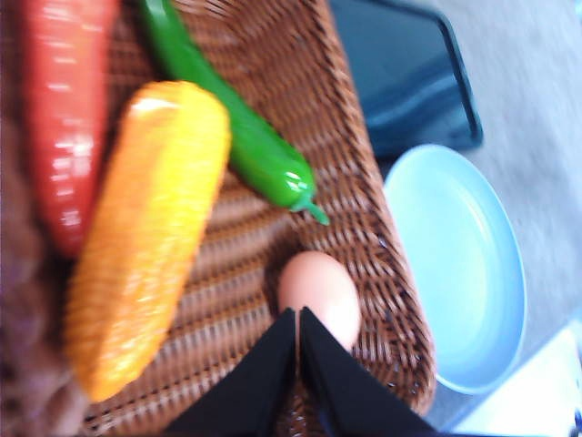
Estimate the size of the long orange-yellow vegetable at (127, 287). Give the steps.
True size ≈ 13.7 cm
Edge pixels: (92, 400), (192, 84)
Size in pixels = sqrt((192 - 92)^2 + (400 - 84)^2) = 331 px
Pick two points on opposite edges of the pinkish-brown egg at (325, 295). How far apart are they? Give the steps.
True size ≈ 4.9 cm
Edge pixels: (283, 271), (360, 315)
Size in pixels = sqrt((360 - 283)^2 + (315 - 271)^2) = 89 px
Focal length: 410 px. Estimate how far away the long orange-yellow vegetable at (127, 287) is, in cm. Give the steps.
Distance from the camera = focal length * true size / size in pixels = 410 * 13.7 / 331 = 17.0 cm
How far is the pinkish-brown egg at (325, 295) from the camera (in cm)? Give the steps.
Distance from the camera = focal length * true size / size in pixels = 410 * 4.9 / 89 = 22.6 cm
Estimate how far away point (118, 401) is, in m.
0.186
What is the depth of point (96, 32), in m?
0.176
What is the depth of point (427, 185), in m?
0.384
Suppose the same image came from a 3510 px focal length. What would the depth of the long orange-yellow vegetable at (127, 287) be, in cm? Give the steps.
Distance from the camera = focal length * true size / size in pixels = 3510 * 13.7 / 331 = 145.3 cm
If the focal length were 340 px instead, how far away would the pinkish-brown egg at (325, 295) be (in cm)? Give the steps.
Distance from the camera = focal length * true size / size in pixels = 340 * 4.9 / 89 = 18.7 cm
